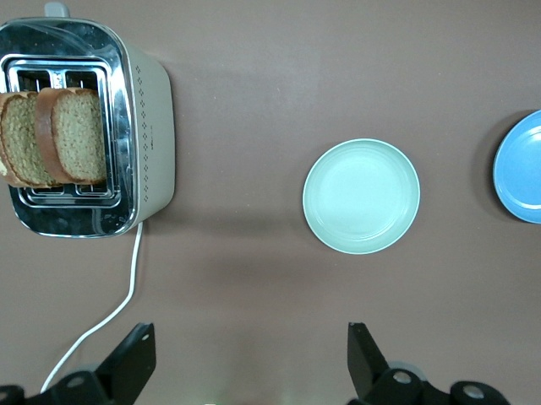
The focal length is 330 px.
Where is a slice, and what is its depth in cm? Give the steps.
Position in the image: (68, 114)
Endpoints: (65, 88), (73, 182)
Apparent span = √((73 - 65)² + (182 - 88)²) = 94 px
Physical span ≈ 9.8 cm
Distance = focal length × physical span / apparent span = 330 × 9.8 / 94 = 34.4 cm
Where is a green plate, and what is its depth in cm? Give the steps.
Position in the image: (361, 194)
Endpoints: (303, 196), (419, 196)
Apparent span = 419 - 303 = 116 px
Physical span ≈ 19.8 cm
Distance = focal length × physical span / apparent span = 330 × 19.8 / 116 = 56.3 cm
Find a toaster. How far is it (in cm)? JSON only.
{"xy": [57, 51], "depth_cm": 35.3}
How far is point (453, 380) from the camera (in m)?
0.644
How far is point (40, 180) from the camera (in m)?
0.373
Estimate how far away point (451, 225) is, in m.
0.583
